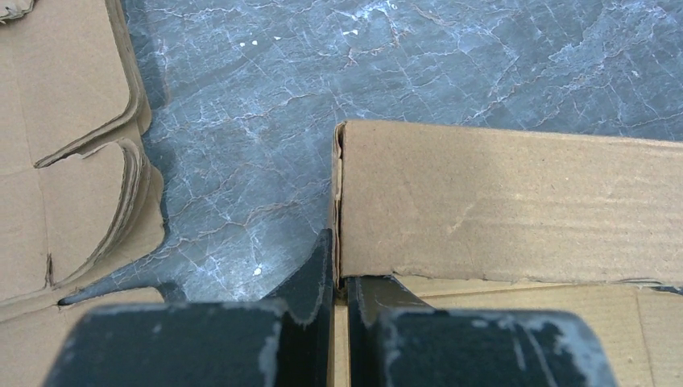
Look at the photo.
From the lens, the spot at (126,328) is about 3.2 centimeters away.
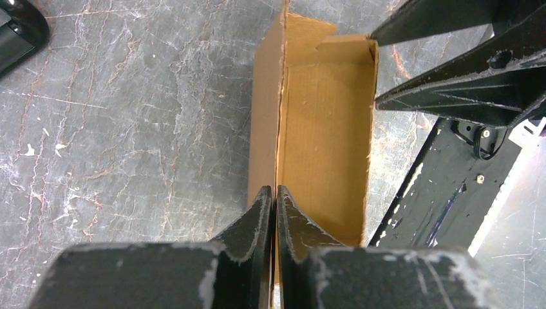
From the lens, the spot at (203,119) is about 28.0 centimeters away.
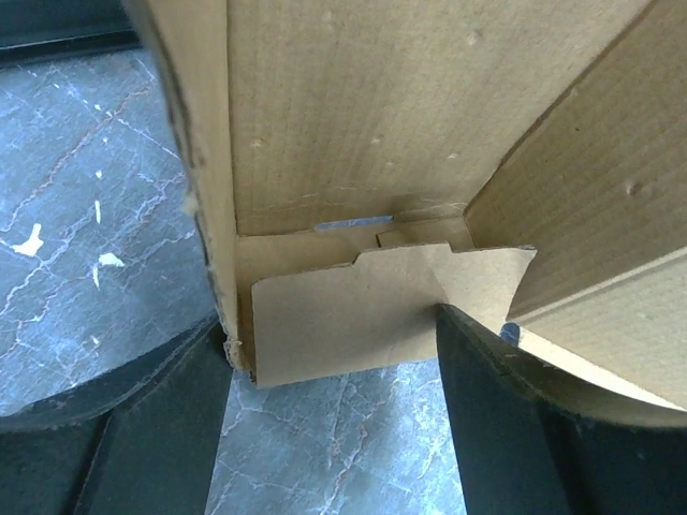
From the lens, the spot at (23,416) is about 6.9 centimeters away.
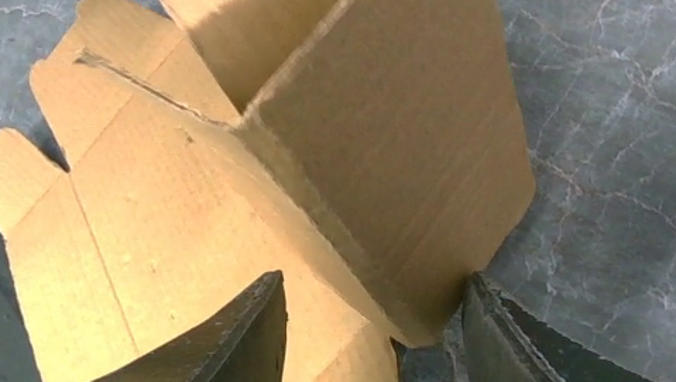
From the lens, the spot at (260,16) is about 9.3 centimeters away.
